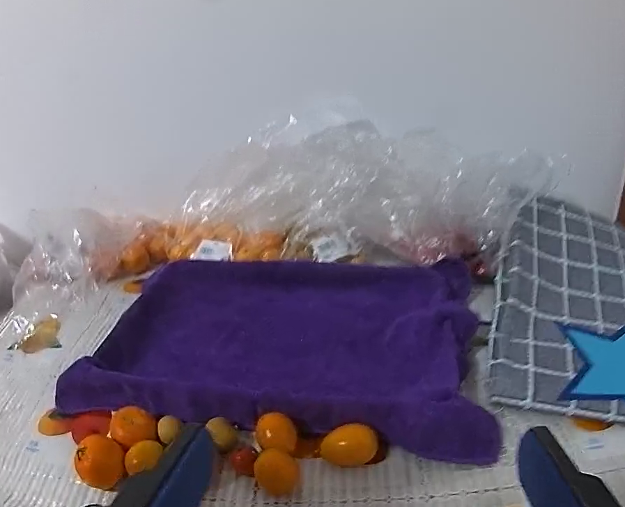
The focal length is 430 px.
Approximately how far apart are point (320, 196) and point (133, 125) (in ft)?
1.03

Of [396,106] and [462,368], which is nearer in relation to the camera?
[462,368]

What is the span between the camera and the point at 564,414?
0.984 feet

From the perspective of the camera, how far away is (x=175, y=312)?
46.8cm

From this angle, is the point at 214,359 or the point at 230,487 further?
the point at 214,359

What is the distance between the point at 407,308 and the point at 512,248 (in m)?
0.14

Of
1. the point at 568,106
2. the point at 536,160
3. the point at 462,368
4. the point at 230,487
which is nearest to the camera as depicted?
the point at 230,487

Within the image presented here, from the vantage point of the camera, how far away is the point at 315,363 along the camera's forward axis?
1.271 ft

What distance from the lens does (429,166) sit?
1.512 ft

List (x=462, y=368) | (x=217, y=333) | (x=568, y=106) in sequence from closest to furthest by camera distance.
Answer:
1. (x=462, y=368)
2. (x=217, y=333)
3. (x=568, y=106)

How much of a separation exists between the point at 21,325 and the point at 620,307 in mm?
705

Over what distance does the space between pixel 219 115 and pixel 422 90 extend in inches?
11.18

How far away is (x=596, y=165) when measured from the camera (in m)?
0.56

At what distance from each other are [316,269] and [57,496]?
1.174ft

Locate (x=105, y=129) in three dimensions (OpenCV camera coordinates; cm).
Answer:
(-32.8, -20.2, 60.6)

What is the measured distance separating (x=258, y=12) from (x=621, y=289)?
574 millimetres

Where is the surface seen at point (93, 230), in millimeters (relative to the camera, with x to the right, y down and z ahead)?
(-300, -40, 534)

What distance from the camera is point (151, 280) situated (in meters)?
0.49

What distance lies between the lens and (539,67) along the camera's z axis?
0.51 m

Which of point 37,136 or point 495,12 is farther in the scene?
point 37,136

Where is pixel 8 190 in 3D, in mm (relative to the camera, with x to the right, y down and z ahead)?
(-579, -140, 661)

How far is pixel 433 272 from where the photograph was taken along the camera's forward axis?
45.8cm

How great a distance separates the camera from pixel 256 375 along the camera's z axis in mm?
379
